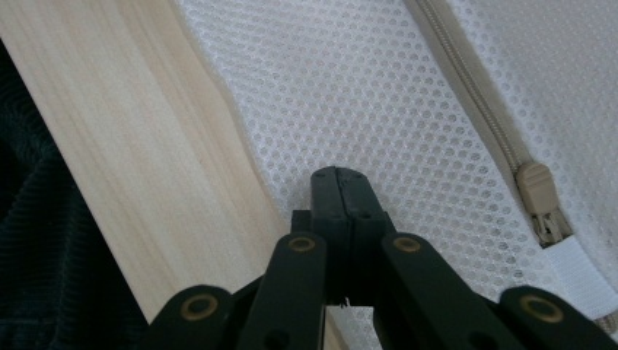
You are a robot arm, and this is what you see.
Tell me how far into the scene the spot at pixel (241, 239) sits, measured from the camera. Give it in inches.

About 4.4 inches.

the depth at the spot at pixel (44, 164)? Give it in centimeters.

About 12.8 centimeters.

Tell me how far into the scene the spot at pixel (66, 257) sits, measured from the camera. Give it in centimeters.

About 13.1 centimeters.

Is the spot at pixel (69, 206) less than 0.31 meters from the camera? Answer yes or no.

Yes.

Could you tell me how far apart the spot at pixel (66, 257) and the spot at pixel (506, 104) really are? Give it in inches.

About 7.1 inches.

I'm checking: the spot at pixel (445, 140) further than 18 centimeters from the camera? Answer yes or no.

No.

